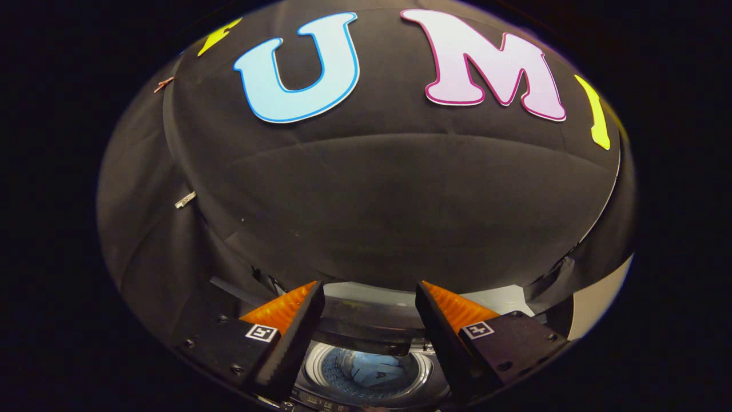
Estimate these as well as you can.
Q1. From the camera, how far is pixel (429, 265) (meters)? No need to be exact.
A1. It's roughly 0.58 meters from the lens.

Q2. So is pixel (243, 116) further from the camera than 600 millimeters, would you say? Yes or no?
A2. No

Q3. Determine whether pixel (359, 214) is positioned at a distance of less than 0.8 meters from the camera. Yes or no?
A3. Yes

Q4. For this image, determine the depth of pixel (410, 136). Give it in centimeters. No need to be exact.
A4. Close to 32 centimeters.

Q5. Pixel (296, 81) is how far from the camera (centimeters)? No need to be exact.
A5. About 27 centimeters.

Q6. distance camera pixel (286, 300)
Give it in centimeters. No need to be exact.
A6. It's about 11 centimeters away.

